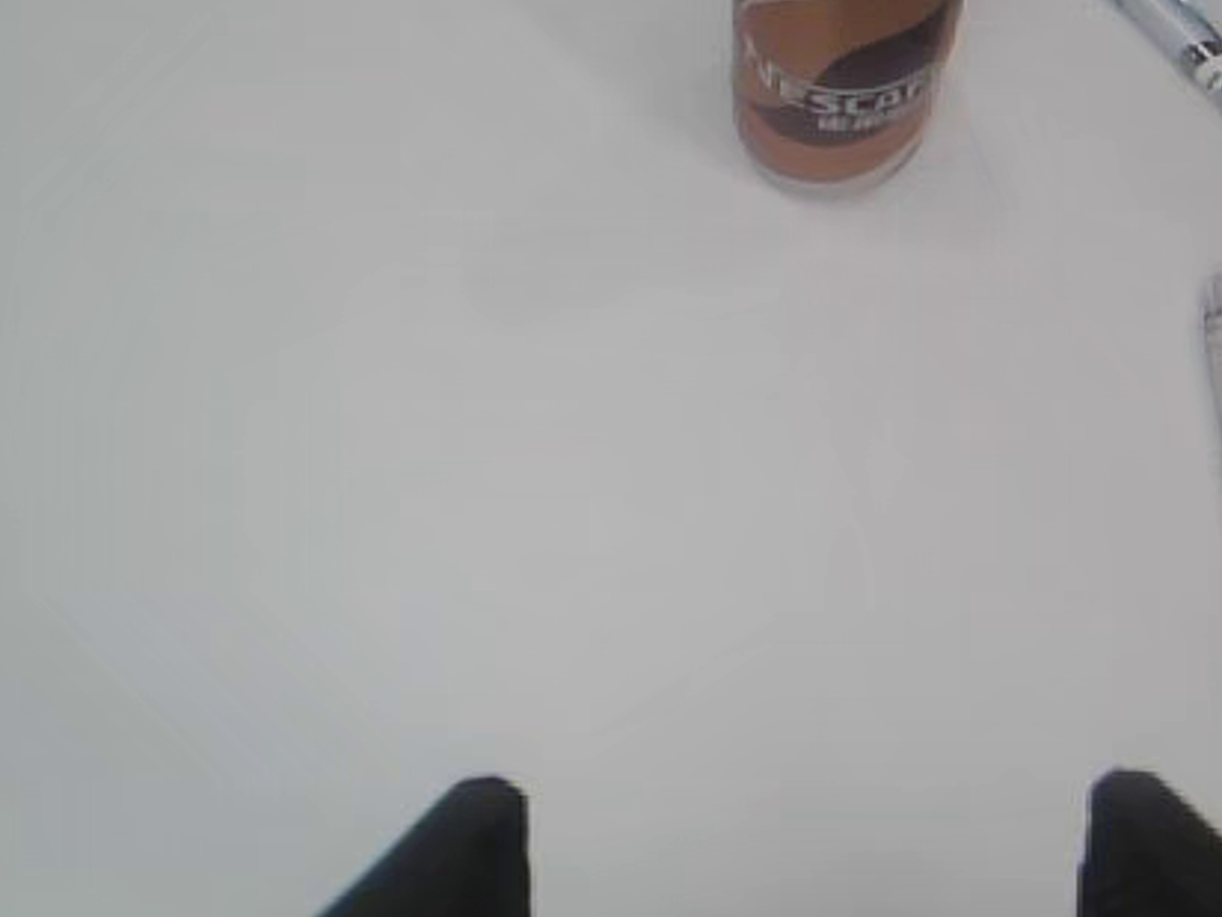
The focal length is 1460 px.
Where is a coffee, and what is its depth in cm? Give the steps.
Location: (849, 10)
Edge pixels: (734, 10), (959, 10)
Size in pixels = 959 - 734 = 225 px
Real size: about 5.4 cm
Distance from the camera = focal length * real size / size in pixels = 1460 * 5.4 / 225 = 35.0 cm
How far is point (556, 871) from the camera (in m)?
0.381
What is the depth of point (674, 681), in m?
0.393
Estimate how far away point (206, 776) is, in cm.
38.2
